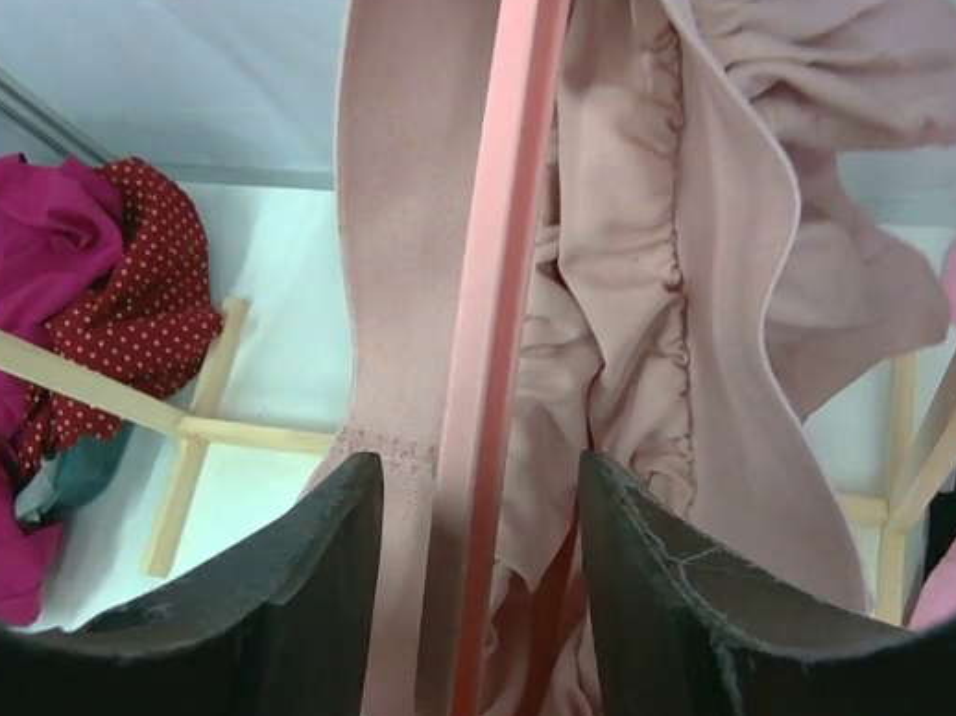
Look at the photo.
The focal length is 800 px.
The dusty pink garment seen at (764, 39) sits 4 in from the gripper's fingertips.
